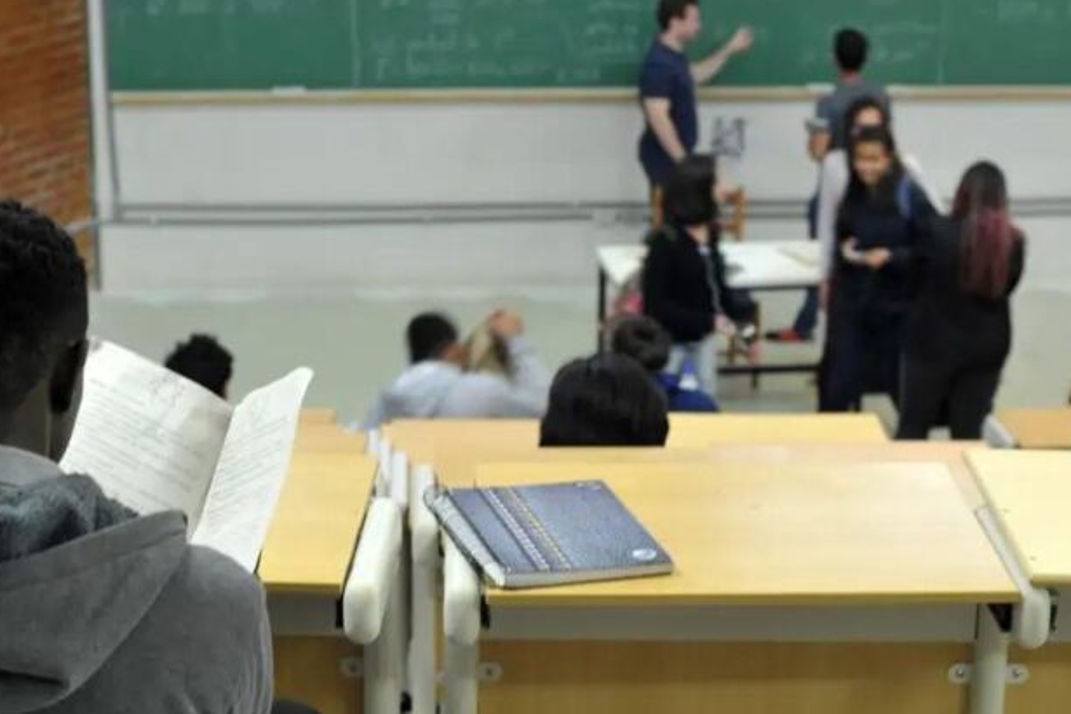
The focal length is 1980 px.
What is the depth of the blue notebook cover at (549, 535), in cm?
256.2
